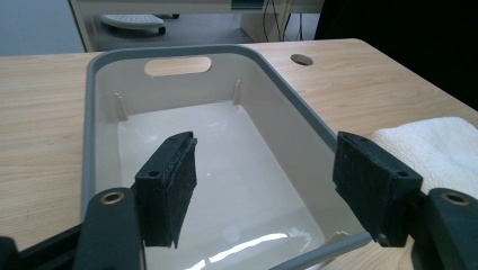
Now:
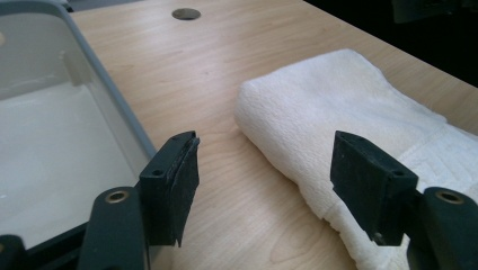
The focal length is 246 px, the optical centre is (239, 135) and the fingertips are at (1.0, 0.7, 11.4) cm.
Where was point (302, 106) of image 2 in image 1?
[432, 157]
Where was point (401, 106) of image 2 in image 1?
out of view
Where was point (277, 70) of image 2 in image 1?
[405, 124]
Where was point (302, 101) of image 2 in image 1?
[432, 154]
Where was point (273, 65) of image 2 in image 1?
[379, 116]
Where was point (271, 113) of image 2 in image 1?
[406, 157]
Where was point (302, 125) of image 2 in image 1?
[435, 172]
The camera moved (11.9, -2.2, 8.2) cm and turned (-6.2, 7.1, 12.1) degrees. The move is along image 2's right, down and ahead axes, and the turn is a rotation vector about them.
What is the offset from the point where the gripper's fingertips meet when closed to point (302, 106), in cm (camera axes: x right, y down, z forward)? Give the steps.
In image 1: (432, 157)
Lens distortion: small
Corrected for the turn = (432, 157) rotated by (6.2, -7.1, -12.1) degrees = (385, 95)
Disparity in x = 385 - 302 = 83 px
Pixels from centre = 385 - 239 = 146 px
Depth = (focal length * move right - pixels from centre * move ahead) / disparity = (246 * 11.9 - 146 * 8.2) / 83 = (2927.4 - 1197.2) / 83 = 1730.2 / 83 = 20.8 cm
Right of the camera = (x - centre x) * depth / focal length = (302 - 239) * 20.8 / 246 = 5.3 cm
Down from the camera = (y - centre y) * depth / focal length = (106 - 135) * 20.8 / 246 = -2.5 cm
From the fingertips = (right, down, depth) - fingertips = (5.3, -2.5, 20.8) - (1.0, 0.7, 11.4) = (4.3, -3.2, 9.4) cm
Would closing now pinch that exact spot? no
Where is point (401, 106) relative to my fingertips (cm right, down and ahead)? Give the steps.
In image 1: out of view, so can't triangulate
Estimated depth ≈ 23.8 cm
Right of the camera ≈ 15.9 cm
Down from the camera ≈ -2.8 cm
From the fingertips = (right, down, depth) - fingertips = (15.9, -2.8, 23.8) - (1.0, 0.7, 11.4) = (14.9, -3.5, 12.4) cm
Would closing now pinch that exact spot? no
